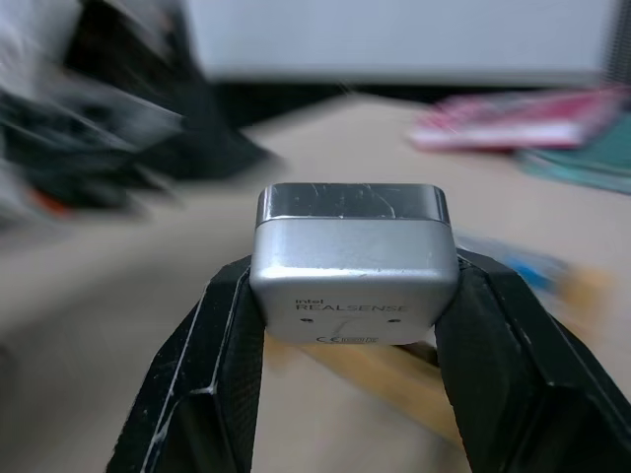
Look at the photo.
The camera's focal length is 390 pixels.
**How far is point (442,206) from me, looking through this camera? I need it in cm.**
approximately 8.7 cm

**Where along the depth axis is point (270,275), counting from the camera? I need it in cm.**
approximately 7.6 cm

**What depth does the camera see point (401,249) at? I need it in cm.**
approximately 7.8 cm

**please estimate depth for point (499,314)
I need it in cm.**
approximately 6.5 cm

